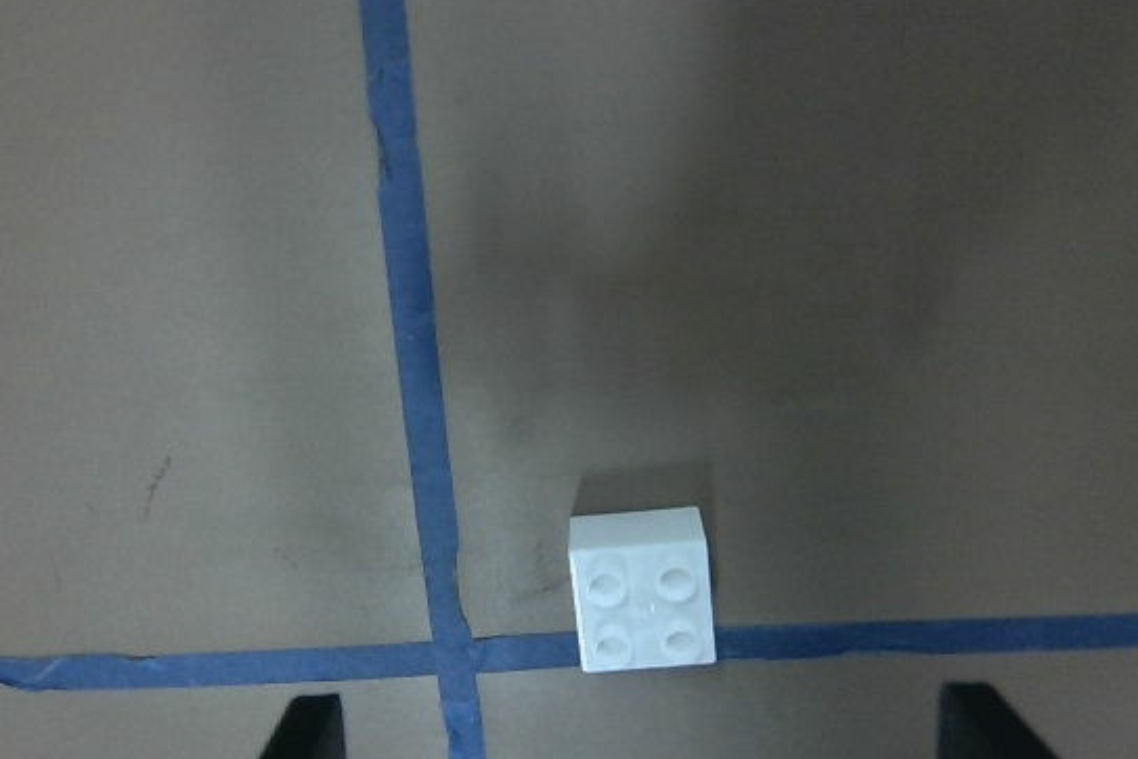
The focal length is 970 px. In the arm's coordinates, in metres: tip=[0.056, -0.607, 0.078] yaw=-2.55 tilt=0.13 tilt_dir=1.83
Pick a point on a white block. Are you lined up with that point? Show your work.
White block: at (640, 562)
Spot straight below the gripper: (626, 550)
Gap right in the picture ≈ 0.004 m
Gap up in the picture ≈ -0.004 m
Picture right, in the arm's axes = (cos(yaw), sin(yaw)) = (cos(-2.55), sin(-2.55)) = (-0.830, -0.558)
Picture up, in the arm's axes = (-sin(yaw), cos(yaw)) = (0.558, -0.830)
Move = gap right × picture right + gap up × picture up = 0.004 × (-0.830, -0.558) + (-0.004) × (0.558, -0.830) = (-0.006, 0.001) m
New position = tip + move = (0.056, -0.607) + (-0.006, 0.001) = (0.050, -0.606) m
Distance to move = √((-0.006)² + 0.001²) = 0.006 m
Lined up (within 0.02 m)? 0.006 < 0.02, so yes
